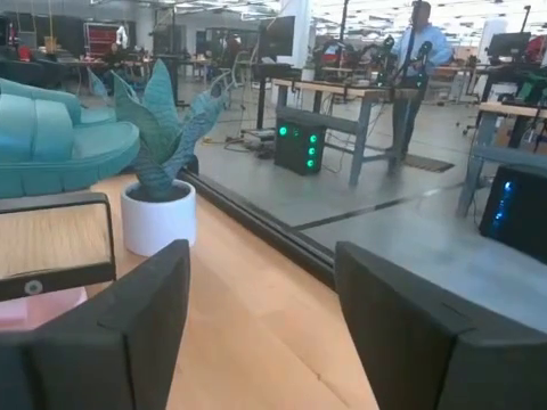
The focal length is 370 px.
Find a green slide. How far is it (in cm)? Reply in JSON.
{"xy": [8, 149], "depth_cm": 23.8}
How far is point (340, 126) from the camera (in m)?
3.355
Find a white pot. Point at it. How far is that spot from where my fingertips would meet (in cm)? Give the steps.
Where the fingertips would meet: pixel (265, 266), depth ≈ 10.9 cm
White pot: pixel (157, 222), depth ≈ 44.8 cm
Forward = object depth - fingertip depth = 44.8 - 10.9 = 33.9 cm
Right of the fingertips ≈ -9.7 cm
Down from the fingertips ≈ 0.4 cm
Straight-line distance = sqrt(forward^2 + right^2 + down^2) = sqrt(33.9^2 + (-9.7)^2 + 0.4^2) = 35.3 cm
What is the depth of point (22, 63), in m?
0.487
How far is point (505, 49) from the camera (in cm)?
420.8
